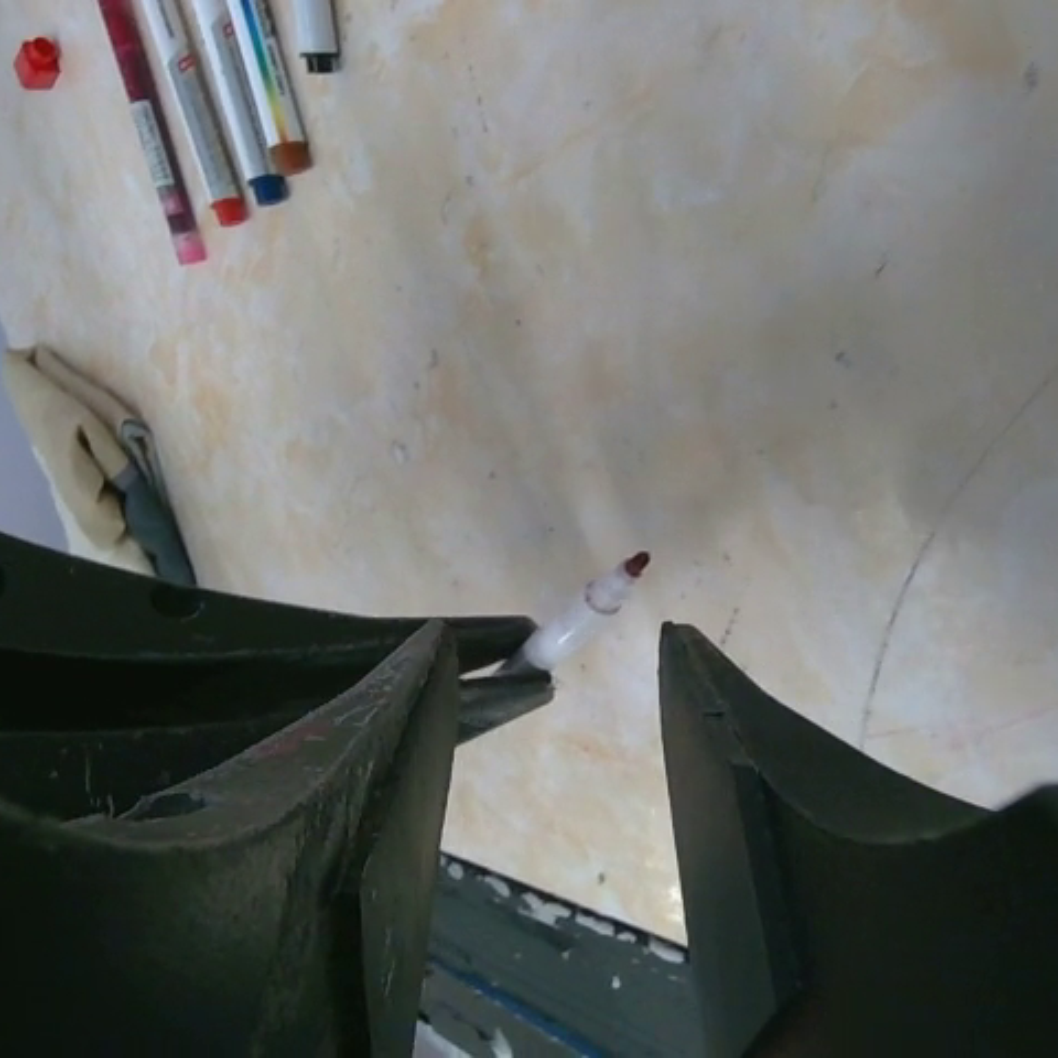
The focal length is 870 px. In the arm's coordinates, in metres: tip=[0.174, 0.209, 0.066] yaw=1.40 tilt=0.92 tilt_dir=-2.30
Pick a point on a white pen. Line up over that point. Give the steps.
White pen: pixel (267, 186)
Spot straight below the gripper: (763, 556)
Offset right in the image ≈ -0.189 m
Offset up in the image ≈ 0.065 m
Image right, in the arm's axes = (cos(yaw), sin(yaw)) = (cos(1.40), sin(1.40)) = (0.170, 0.985)
Image up, in the arm's axes = (-sin(yaw), cos(yaw)) = (-0.985, 0.170)
Move = offset right × image right + offset up × image up = -0.189 × (0.170, 0.985) + 0.065 × (-0.985, 0.170) = (-0.096, -0.175) m
New position = tip + move = (0.174, 0.209) + (-0.096, -0.175) = (0.078, 0.034) m
Length of the move = √((-0.096)² + (-0.175)²) = 0.200 m
Lined up to begin with (within 0.02 m)? 0.200 ≥ 0.02, so no
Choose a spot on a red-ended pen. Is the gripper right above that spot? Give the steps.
Red-ended pen: pixel (131, 56)
Spot straight below the gripper: (763, 556)
Offset right in the image ≈ -0.282 m
Offset up in the image ≈ 0.106 m
Image right, in the arm's axes = (cos(yaw), sin(yaw)) = (cos(1.40), sin(1.40)) = (0.170, 0.985)
Image up, in the arm's axes = (-sin(yaw), cos(yaw)) = (-0.985, 0.170)
Move = offset right × image right + offset up × image up = -0.282 × (0.170, 0.985) + 0.106 × (-0.985, 0.170) = (-0.152, -0.260) m
New position = tip + move = (0.174, 0.209) + (-0.152, -0.260) = (0.022, -0.051) m
Length of the move = √((-0.152)² + (-0.260)²) = 0.301 m
Lined up (within 0.02 m)? 0.301 ≥ 0.02, so no
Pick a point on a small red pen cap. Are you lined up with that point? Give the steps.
Small red pen cap: pixel (38, 60)
Spot straight below the gripper: (763, 556)
Offset right in the image ≈ -0.388 m
Offset up in the image ≈ 0.108 m
Image right, in the arm's axes = (cos(yaw), sin(yaw)) = (cos(1.40), sin(1.40)) = (0.170, 0.985)
Image up, in the arm's axes = (-sin(yaw), cos(yaw)) = (-0.985, 0.170)
Move = offset right × image right + offset up × image up = -0.388 × (0.170, 0.985) + 0.108 × (-0.985, 0.170) = (-0.172, -0.364) m
New position = tip + move = (0.174, 0.209) + (-0.172, -0.364) = (0.002, -0.155) m
Length of the move = √((-0.172)² + (-0.364)²) = 0.403 m
Lined up (within 0.02 m)? 0.403 ≥ 0.02, so no
